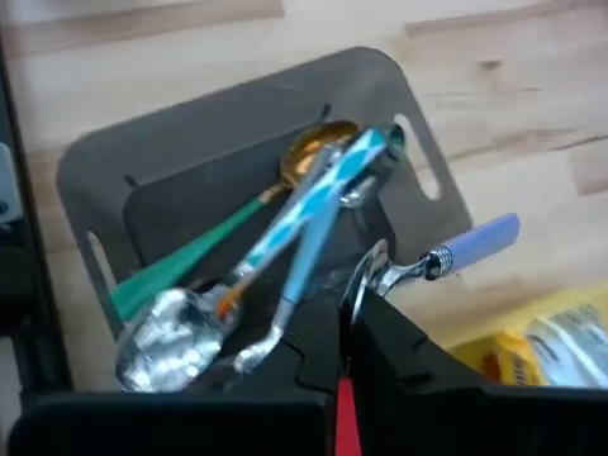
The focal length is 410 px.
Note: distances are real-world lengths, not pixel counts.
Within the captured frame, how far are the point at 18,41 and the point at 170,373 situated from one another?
0.258 meters

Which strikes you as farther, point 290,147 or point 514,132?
point 514,132

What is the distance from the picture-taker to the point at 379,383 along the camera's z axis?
0.069 m

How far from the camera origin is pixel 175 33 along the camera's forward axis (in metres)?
0.305

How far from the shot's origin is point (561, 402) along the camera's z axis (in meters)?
0.035

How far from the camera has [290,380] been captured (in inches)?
2.36

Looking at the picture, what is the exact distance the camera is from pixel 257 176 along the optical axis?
0.983 ft

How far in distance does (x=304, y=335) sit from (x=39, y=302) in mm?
238

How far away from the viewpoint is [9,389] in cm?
25.3

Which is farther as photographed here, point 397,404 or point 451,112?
point 451,112

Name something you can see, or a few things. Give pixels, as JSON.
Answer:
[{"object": "pale blue handle", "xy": [474, 245]}]

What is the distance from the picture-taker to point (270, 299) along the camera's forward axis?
0.892ft

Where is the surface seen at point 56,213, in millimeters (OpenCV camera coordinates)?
(-168, -10, 274)

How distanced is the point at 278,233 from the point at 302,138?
0.086 metres

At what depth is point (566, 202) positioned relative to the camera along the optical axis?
345mm

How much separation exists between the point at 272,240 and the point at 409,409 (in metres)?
0.178

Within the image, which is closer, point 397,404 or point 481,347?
point 397,404

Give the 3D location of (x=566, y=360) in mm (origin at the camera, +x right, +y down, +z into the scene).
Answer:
(163, 82, 254)
